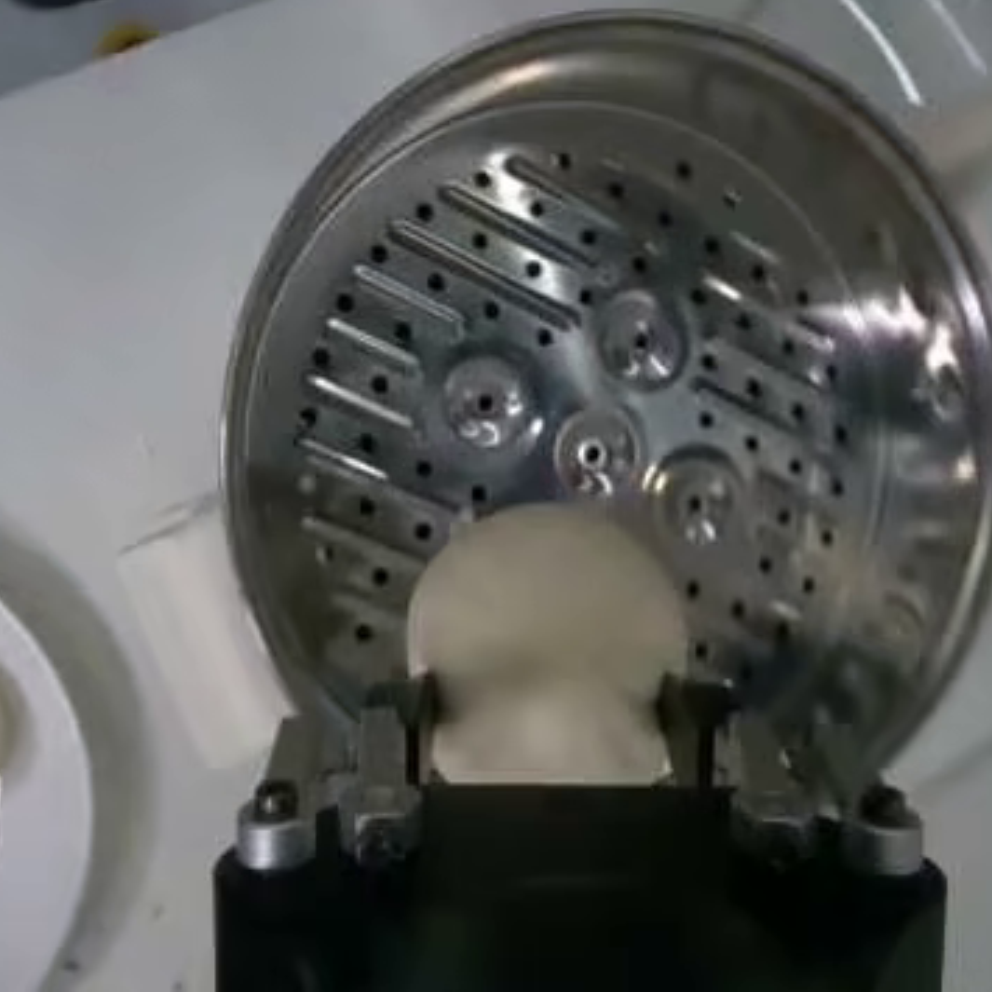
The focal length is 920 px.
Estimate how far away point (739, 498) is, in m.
0.391
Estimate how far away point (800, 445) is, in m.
0.397
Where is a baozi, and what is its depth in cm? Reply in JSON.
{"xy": [546, 635], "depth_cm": 23.3}
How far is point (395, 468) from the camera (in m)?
0.355
